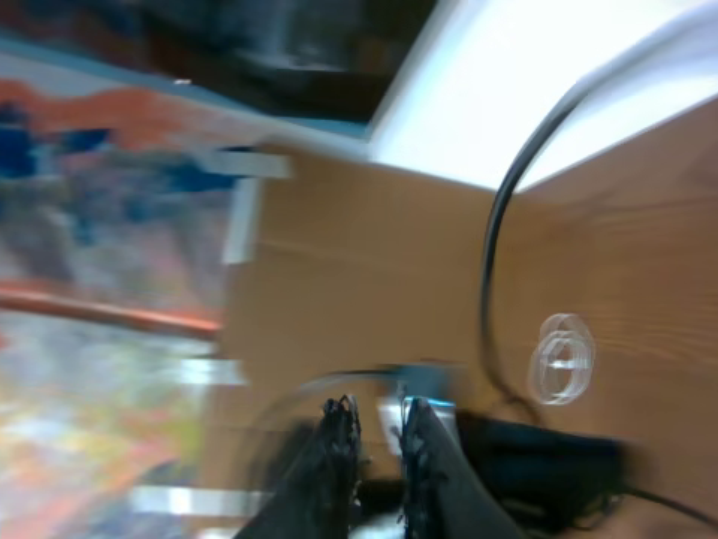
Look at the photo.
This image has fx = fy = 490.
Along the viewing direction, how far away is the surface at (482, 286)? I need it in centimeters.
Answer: 112.5 cm
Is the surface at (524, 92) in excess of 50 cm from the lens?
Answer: yes
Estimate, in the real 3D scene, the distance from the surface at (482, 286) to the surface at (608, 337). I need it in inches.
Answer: 15.7 in
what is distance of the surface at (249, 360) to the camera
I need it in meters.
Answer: 1.024 m
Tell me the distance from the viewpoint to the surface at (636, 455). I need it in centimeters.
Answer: 65.0 cm
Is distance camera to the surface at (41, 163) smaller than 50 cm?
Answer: no
